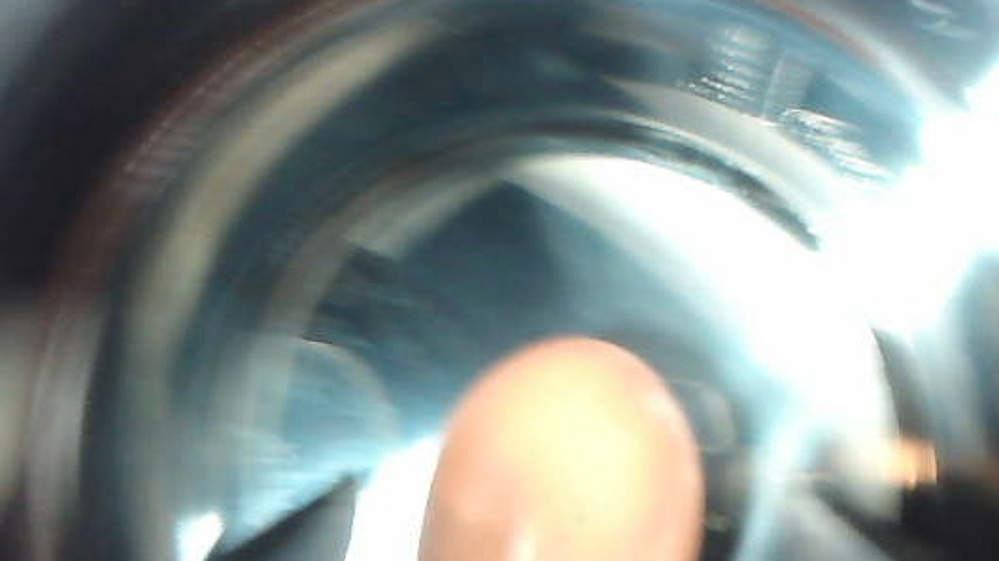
Gripper-to-shiny inner bowl at <310, 254> alignment offset, please. In cm, please. Format: JSON Use signs: + is right and up. Answer: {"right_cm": -5.8, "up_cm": 2.2}
Along the direction of approach, how far does the shiny inner bowl at <310, 254> lie ahead of the tips in cm? Format: JSON Answer: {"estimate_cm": 5.6}
How far is the egg at <561, 531> from the end of the gripper fingers in cm? Format: JSON Answer: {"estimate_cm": 1.8}
